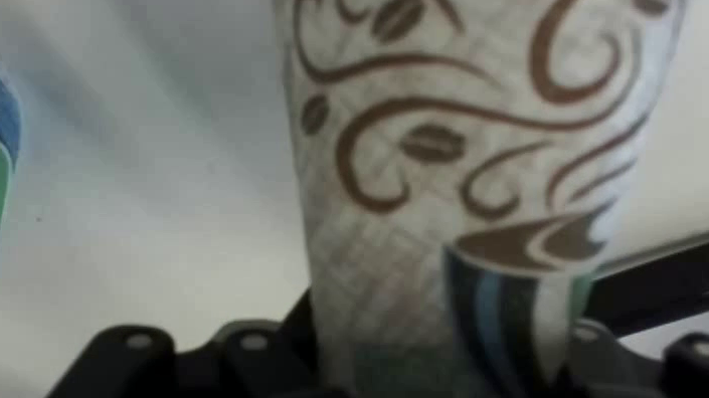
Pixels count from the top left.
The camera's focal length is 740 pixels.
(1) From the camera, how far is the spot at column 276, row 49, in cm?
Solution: 20.3 centimetres
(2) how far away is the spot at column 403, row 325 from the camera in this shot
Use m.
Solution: 0.114 metres
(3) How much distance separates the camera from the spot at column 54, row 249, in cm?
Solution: 24.1 centimetres
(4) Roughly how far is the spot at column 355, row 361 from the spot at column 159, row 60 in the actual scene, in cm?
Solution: 11.7 centimetres
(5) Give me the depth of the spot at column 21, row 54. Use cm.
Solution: 19.6 centimetres
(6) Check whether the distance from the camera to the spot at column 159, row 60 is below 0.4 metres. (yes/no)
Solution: Yes
